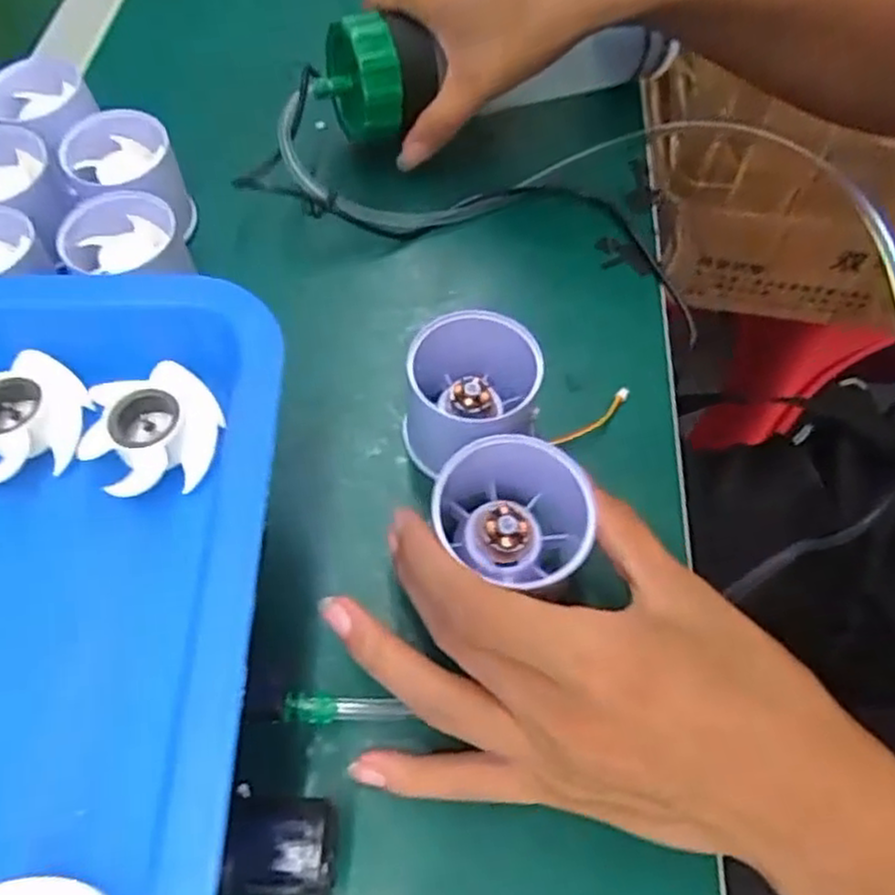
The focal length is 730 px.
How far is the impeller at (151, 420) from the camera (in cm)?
23.8
